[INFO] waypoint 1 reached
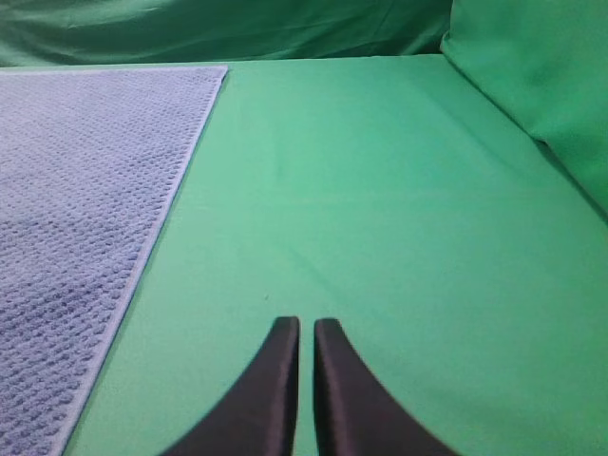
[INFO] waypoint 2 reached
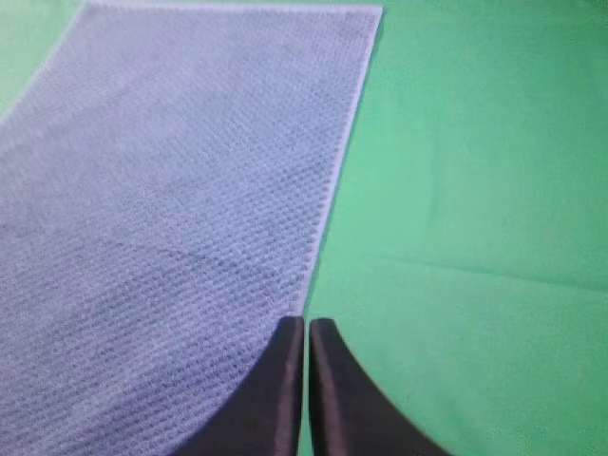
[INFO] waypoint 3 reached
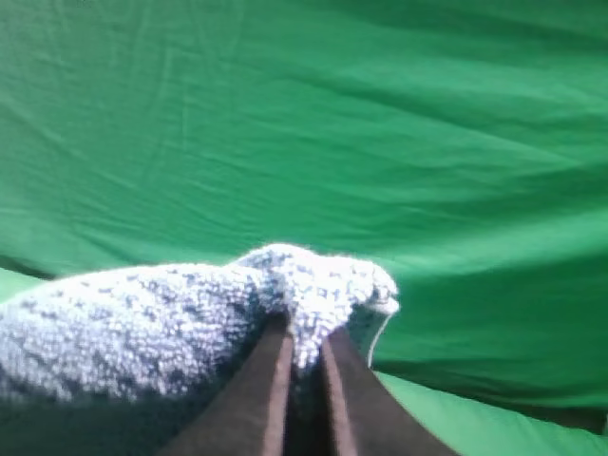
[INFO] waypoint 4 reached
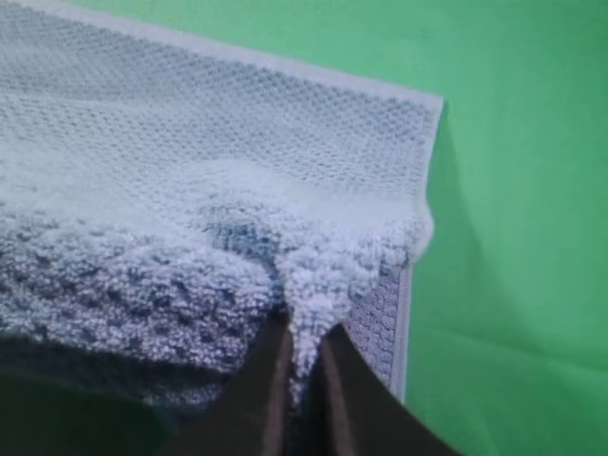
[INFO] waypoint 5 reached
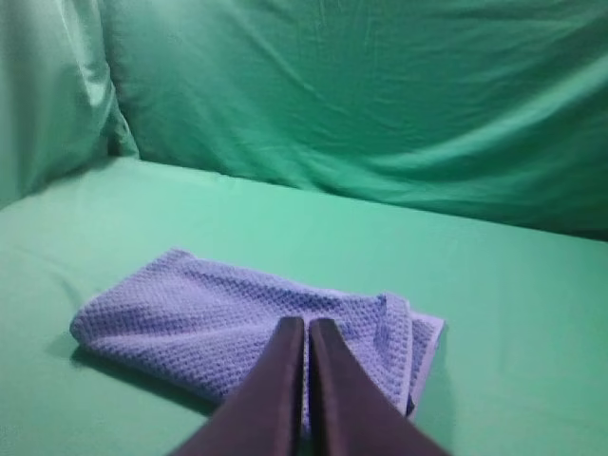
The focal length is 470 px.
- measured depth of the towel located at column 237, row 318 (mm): 562
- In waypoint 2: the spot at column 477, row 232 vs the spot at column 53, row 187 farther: spot at column 53, row 187
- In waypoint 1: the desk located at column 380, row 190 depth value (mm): 399
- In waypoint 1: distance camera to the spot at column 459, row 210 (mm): 375
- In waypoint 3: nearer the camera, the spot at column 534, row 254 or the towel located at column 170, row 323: towel located at column 170, row 323
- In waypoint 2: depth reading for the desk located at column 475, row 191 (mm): 410
